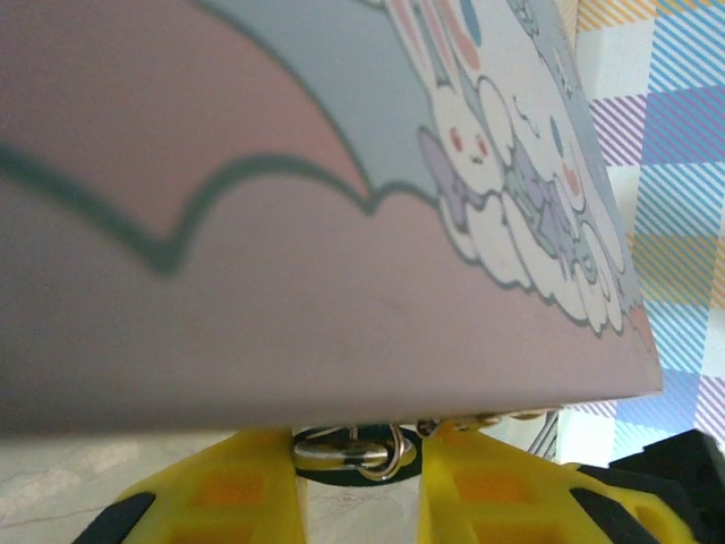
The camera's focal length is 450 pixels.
From the camera, how far is the surface at x=653, y=247?
(A) 57.0 centimeters
(B) 32.6 centimeters
(A)
From the camera, how far is the surface at x=598, y=68?
(A) 124.3 centimeters
(B) 12.7 centimeters
(C) 58.1 centimeters
(D) 27.1 centimeters
(C)
From the camera, how far is the surface at x=365, y=502?
(A) 24.4 centimeters
(B) 14.0 centimeters
(A)
From the camera, how far is the surface at x=659, y=86?
(A) 54.6 centimeters
(B) 30.4 centimeters
(C) 98.0 centimeters
(D) 175.9 centimeters
(A)
From the camera, how far is the surface at x=77, y=511?
(A) 24.2 centimeters
(B) 17.1 centimeters
(C) 12.1 centimeters
(C)
From the camera, how far is the surface at x=66, y=494?
(A) 11.8 centimeters
(B) 25.9 centimeters
(C) 5.4 centimeters
(A)
